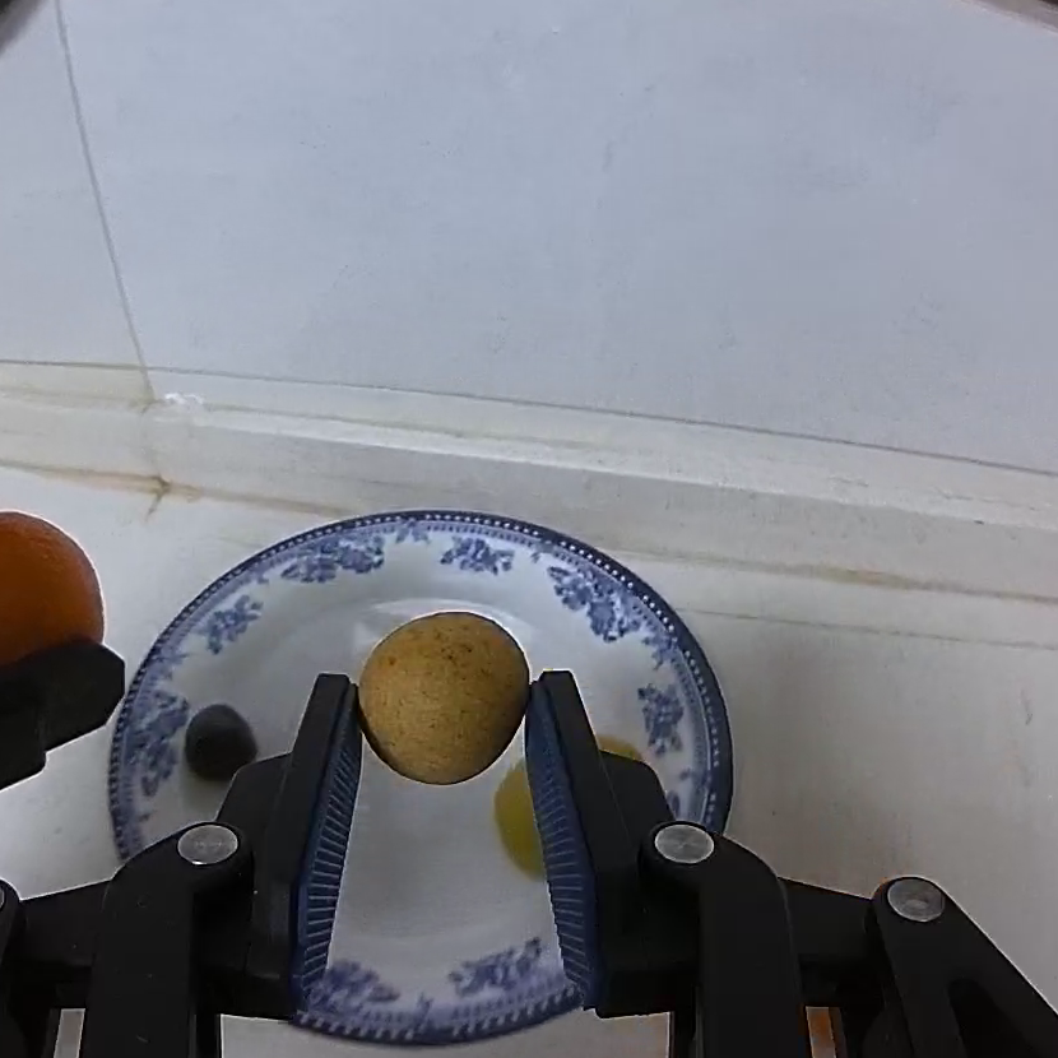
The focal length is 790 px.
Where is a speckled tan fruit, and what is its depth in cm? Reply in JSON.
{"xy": [448, 680], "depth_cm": 11.2}
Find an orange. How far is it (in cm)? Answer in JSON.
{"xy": [9, 588], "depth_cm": 12.3}
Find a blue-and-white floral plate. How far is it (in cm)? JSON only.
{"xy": [441, 938], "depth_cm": 21.3}
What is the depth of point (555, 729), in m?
0.103
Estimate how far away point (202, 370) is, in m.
0.351
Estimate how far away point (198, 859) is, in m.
0.074
